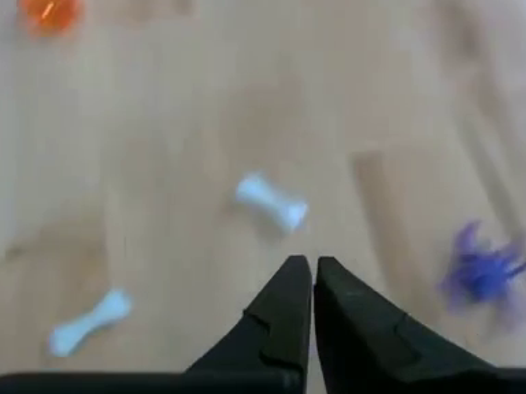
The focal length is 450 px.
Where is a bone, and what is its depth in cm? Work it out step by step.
Position in the image: (113, 307)
Edge pixels: (51, 349), (127, 296)
Span in pixels = sqrt((127 - 51)^2 + (349 - 296)^2) = 93 px
Real span: about 2.7 cm
Depth = focal length * real span / span in pixels = 450 * 2.7 / 93 = 13.1 cm
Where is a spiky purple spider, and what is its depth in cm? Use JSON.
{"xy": [485, 268], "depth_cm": 14.0}
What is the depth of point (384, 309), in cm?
7.7
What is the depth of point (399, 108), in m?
0.164
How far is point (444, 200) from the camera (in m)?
0.150
